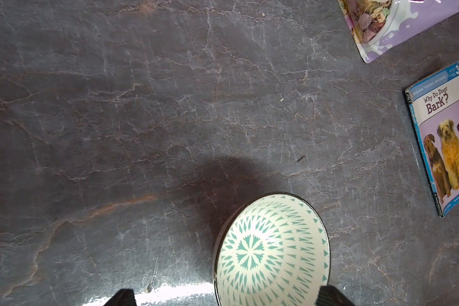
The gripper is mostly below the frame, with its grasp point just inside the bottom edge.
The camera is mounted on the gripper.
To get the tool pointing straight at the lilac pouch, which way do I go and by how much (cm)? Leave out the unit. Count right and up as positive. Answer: [21, 14]
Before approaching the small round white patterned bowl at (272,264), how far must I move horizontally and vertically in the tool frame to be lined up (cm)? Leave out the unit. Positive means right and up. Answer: [5, -9]
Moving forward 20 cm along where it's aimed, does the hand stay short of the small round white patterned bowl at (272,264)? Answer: no
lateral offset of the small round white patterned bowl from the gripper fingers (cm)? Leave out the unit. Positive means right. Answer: 5
